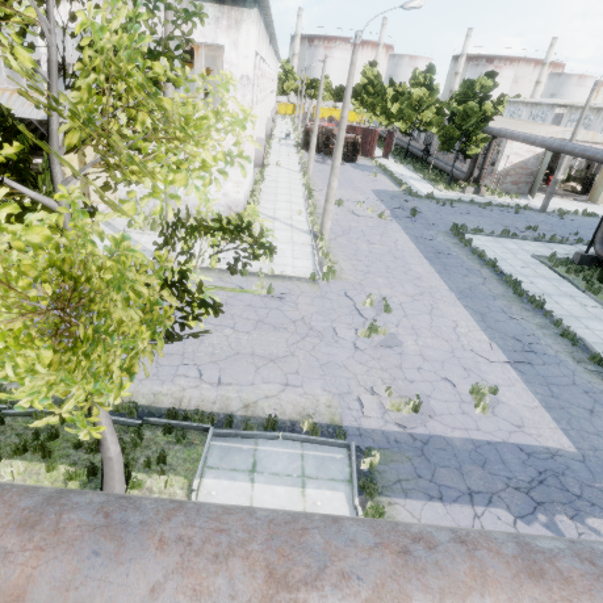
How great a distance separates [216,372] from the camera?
1087cm

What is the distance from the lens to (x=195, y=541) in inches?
58.3

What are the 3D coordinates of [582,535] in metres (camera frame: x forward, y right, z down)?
(8.29, 5.25, 4.42)

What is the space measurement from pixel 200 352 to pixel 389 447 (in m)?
5.56

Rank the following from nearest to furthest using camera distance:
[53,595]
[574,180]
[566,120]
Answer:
[53,595], [574,180], [566,120]

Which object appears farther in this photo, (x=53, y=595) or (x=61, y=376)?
(x=61, y=376)

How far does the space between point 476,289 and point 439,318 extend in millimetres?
3968

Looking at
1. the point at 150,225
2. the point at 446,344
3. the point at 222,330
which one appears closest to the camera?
the point at 222,330

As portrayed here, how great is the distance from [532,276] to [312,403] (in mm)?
15430

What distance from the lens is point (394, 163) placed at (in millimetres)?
49309

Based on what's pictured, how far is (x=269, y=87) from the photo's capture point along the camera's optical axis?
46803 millimetres

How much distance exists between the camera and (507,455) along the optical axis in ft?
32.5

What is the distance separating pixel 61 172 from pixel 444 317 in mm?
13745

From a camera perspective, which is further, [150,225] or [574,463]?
[150,225]

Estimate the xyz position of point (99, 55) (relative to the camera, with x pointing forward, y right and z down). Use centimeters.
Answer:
(368, -182, -220)

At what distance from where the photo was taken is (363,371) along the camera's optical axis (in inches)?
472

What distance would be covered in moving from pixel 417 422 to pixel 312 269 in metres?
9.18

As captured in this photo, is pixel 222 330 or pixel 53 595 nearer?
pixel 53 595

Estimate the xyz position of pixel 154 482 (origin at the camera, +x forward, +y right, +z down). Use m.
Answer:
(7.69, -2.82, 3.45)

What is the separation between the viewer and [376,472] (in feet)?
28.9

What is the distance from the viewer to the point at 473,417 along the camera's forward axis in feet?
35.8

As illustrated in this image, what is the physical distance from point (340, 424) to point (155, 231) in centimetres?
1406

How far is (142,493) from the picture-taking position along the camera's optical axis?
7455mm
